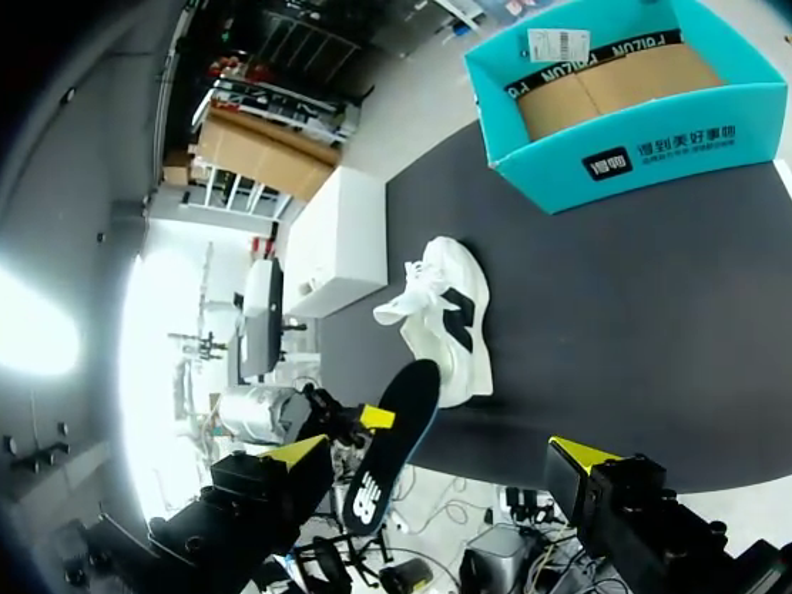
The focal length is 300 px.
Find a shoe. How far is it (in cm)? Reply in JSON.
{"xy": [443, 302], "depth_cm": 45.1}
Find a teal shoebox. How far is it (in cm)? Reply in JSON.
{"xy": [586, 127], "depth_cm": 22.3}
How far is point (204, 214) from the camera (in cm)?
366.3
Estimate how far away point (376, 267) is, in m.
0.673
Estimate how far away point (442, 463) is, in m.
0.543
